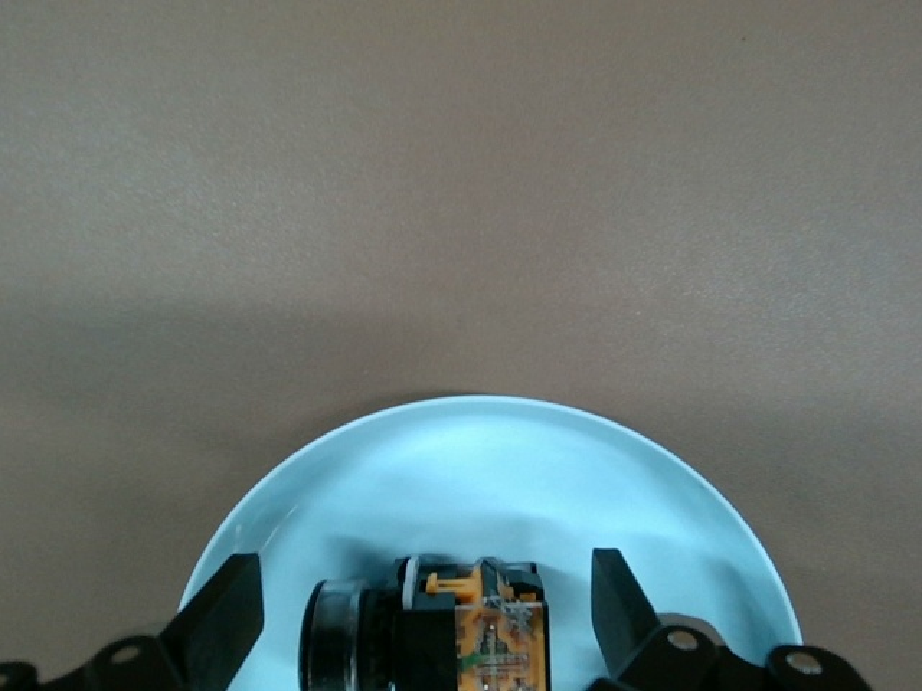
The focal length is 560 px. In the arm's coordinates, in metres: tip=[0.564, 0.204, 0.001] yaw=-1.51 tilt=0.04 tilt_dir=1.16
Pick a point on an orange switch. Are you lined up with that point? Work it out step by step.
Orange switch: pixel (457, 634)
Going straight down, the gripper lands at: (430, 562)
Gap right in the picture ≈ 0.008 m
Gap up in the picture ≈ -0.013 m
Picture right, in the arm's axes = (cos(yaw), sin(yaw)) = (cos(-1.51), sin(-1.51)) = (0.061, -0.998)
Picture up, in the arm's axes = (-sin(yaw), cos(yaw)) = (0.998, 0.061)
Move = gap right × picture right + gap up × picture up = 0.008 × (0.061, -0.998) + (-0.013) × (0.998, 0.061) = (-0.012, -0.009) m
New position = tip + move = (0.564, 0.204) + (-0.012, -0.009) = (0.552, 0.195) m
Length of the move = √((-0.012)² + (-0.009)²) = 0.015 m
Lined up (within 0.02 m)? 0.015 < 0.02, so yes
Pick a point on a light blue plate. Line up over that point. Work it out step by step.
Light blue plate: pixel (503, 461)
Going straight down, the gripper lands at: (430, 562)
Gap right in the picture ≈ 0.022 m
Gap up in the picture ≈ 0.028 m
Picture right, in the arm's axes = (cos(yaw), sin(yaw)) = (cos(-1.51), sin(-1.51)) = (0.061, -0.998)
Picture up, in the arm's axes = (-sin(yaw), cos(yaw)) = (0.998, 0.061)
Move = gap right × picture right + gap up × picture up = 0.022 × (0.061, -0.998) + 0.028 × (0.998, 0.061) = (0.029, -0.020) m
New position = tip + move = (0.564, 0.204) + (0.029, -0.020) = (0.593, 0.184) m
Length of the move = √(0.029² + (-0.020)²) = 0.035 m
Lined up to begin with (within 0.02 m)? 0.035 ≥ 0.02, so no
